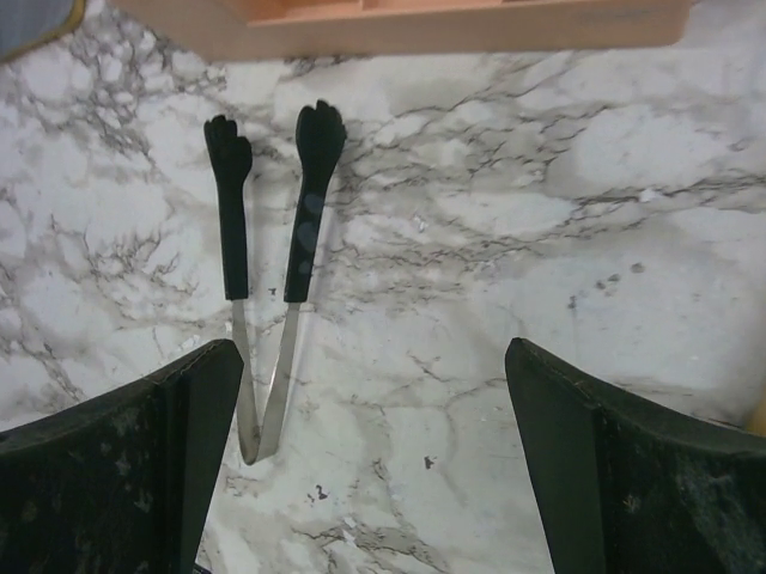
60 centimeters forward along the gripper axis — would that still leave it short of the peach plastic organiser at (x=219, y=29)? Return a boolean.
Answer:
false
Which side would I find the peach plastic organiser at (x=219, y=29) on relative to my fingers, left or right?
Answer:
left
